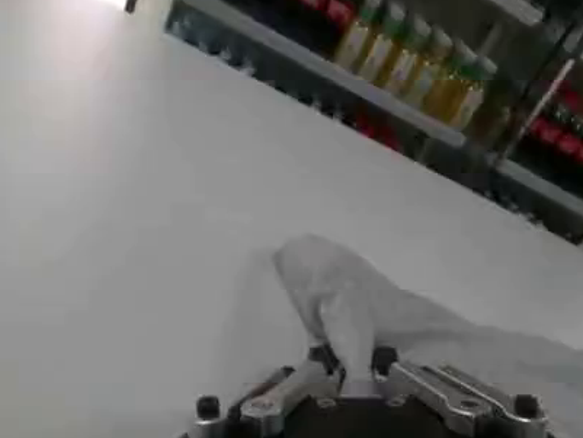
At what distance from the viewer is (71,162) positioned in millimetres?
265

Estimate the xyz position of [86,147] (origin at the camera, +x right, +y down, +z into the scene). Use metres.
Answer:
(-0.116, -0.040, 0.281)

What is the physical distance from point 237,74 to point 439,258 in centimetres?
30.6

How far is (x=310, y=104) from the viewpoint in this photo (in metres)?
1.418

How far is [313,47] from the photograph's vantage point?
125.9 cm

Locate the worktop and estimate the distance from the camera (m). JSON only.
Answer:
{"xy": [45, 182], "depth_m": 0.241}

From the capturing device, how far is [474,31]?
1.531 m

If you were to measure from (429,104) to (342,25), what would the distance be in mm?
318

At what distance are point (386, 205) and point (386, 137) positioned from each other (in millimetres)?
1039

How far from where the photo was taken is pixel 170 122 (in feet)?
1.182

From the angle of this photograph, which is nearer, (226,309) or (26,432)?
(26,432)

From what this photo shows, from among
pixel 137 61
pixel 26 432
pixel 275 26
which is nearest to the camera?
pixel 26 432

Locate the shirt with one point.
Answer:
(467, 364)

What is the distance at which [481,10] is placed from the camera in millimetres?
1493

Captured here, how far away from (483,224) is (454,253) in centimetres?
13.0

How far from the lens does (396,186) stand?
480 millimetres

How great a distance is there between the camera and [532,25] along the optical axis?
48.56 inches

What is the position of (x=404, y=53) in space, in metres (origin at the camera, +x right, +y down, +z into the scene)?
(0.301, -0.437, 1.265)

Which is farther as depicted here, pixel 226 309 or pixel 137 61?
pixel 137 61
